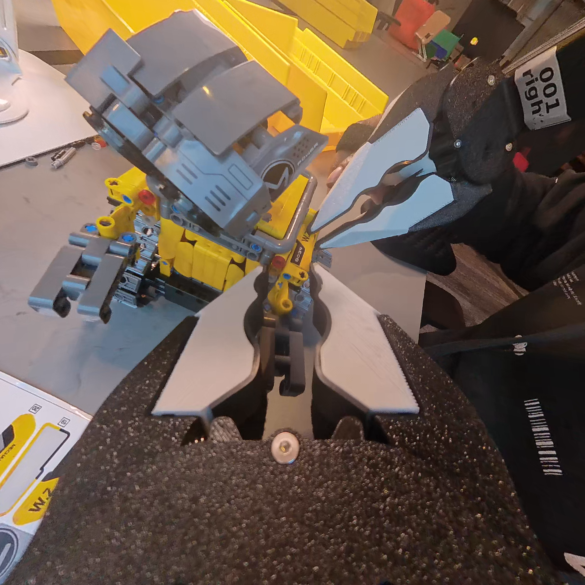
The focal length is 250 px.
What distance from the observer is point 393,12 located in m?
3.137

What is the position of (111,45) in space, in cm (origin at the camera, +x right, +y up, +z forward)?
(-6.2, 8.4, 8.4)

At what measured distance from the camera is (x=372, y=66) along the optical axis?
81.0cm

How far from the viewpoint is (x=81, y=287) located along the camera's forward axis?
0.353 feet

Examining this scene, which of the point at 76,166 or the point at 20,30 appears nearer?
the point at 76,166

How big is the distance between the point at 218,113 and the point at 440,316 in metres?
0.486

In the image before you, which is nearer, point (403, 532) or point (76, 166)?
point (403, 532)

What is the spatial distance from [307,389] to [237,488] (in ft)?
0.602

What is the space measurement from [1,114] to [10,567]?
1.173ft

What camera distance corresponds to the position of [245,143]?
9.6 centimetres

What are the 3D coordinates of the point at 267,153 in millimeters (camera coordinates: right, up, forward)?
(-10, 53, 94)

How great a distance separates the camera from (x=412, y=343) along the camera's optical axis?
83mm

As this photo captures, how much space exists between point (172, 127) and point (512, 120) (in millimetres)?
214

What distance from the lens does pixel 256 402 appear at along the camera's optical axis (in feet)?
0.243

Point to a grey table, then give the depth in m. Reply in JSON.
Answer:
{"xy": [38, 205], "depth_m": 0.213}

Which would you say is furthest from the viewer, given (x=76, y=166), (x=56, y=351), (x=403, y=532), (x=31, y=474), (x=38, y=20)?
(x=38, y=20)

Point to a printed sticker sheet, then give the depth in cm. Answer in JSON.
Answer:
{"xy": [28, 449], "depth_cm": 13.8}

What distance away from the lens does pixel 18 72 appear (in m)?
0.270

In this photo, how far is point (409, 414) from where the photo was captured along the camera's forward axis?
0.063 metres
